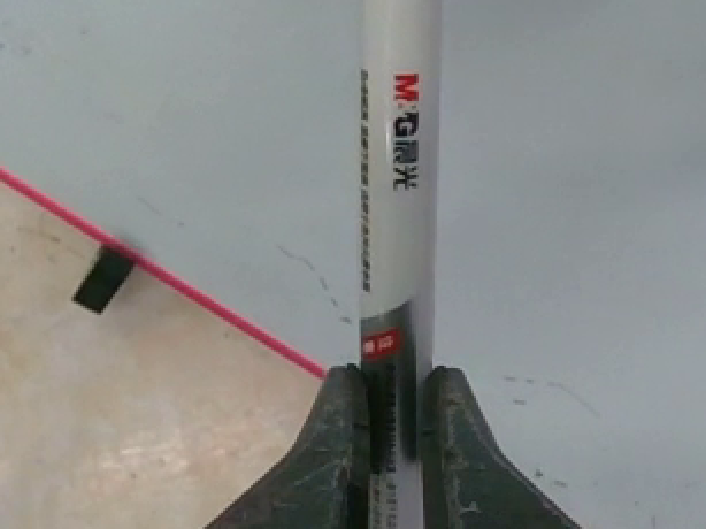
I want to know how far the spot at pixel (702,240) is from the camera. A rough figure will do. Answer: 31 centimetres.
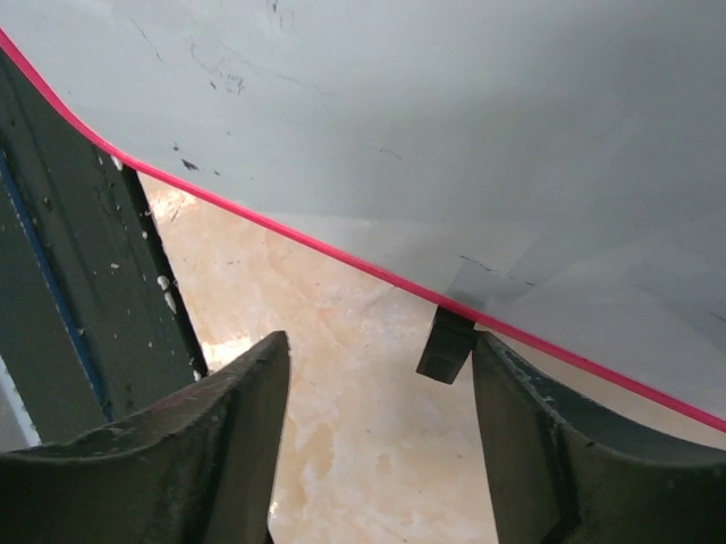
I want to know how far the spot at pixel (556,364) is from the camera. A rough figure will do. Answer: 17 centimetres.
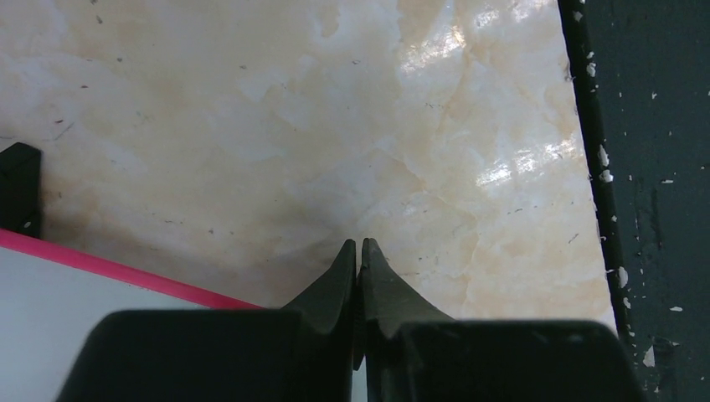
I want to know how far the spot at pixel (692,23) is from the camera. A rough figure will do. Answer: 12 centimetres.
